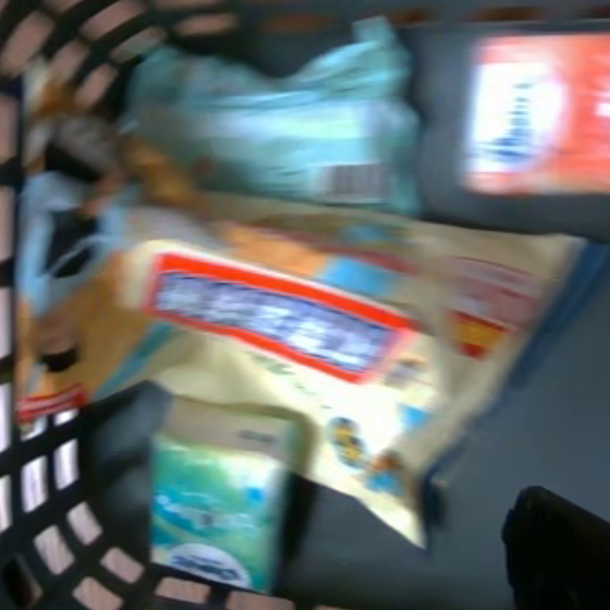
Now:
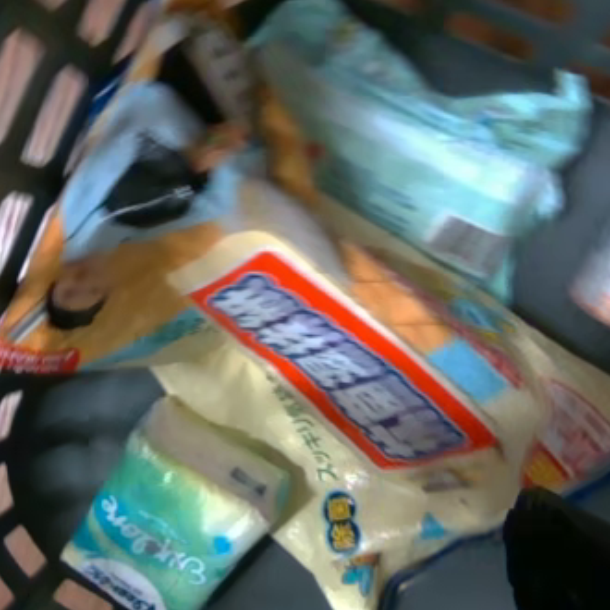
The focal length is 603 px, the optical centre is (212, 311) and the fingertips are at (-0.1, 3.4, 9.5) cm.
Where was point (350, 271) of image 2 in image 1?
[226, 241]
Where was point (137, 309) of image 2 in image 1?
[111, 336]
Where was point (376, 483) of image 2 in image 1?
[357, 398]
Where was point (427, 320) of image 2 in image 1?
[306, 252]
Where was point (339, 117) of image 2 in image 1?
[206, 132]
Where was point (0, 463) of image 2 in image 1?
[80, 502]
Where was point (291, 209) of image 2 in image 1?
[167, 216]
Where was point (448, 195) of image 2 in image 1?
[312, 151]
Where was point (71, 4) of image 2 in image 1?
out of view
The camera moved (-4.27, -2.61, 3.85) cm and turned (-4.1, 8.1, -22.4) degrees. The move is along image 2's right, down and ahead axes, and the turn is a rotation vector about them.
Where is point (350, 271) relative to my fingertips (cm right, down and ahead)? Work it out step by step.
Same point in image 1: (226, 241)
Lens distortion: small
Corrected for the turn = (226, 241) rotated by (4.1, -8.1, 22.4) degrees = (177, 192)
Parallax in x = 177 − 350 = -173 px
Pixels from centre = 177 − 212 = -35 px
Depth = (focal length × move right − pixels from centre × move ahead) / parallax = (603 × (-4.27) − (-35) × 3.85) / (-173) = (-2574.81 − (-134.75)) / (-173) = -2440.06 / (-173) = 14.1 cm
Right of the camera = (x − centre x) × depth / focal length = (350 − 212) × 14.1 / 603 = 3.2 cm
Down from the camera = (y − centre y) × depth / focal length = (271 − 311) × 14.1 / 603 = -0.9 cm
Offset = (right, down, depth) − fingertips = (3.2, -0.9, 14.1) − (-0.1, 3.4, 9.5) = (3.3, -4.3, 4.6) cm
Between the fingers? no
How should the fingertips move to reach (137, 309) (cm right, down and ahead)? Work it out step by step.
Same point in image 1: (111, 336)
Lens distortion: small
Corrected for the turn = (111, 336) rotated by (4.1, -8.1, 22.4) degrees = (29, 235)
Parallax in x = 29 − 137 = -108 px
Pixels from centre = 29 − 212 = -183 px
Depth = (focal length × move right − pixels from centre × move ahead) / parallax = (603 × (-4.27) − (-183) × 3.85) / (-108) = (-2574.81 − (-704.55)) / (-108) = -1870.26 / (-108) = 17.3 cm
Right of the camera = (x − centre x) × depth / focal length = (137 − 212) × 17.3 / 603 = -2.2 cm
Down from the camera = (y − centre y) × depth / focal length = (309 − 311) × 17.3 / 603 = -0.1 cm
Offset = (right, down, depth) − fingertips = (-2.2, -0.1, 17.3) − (-0.1, 3.4, 9.5) = (-2.1, -3.5, 7.8) cm
Between the fingers? no
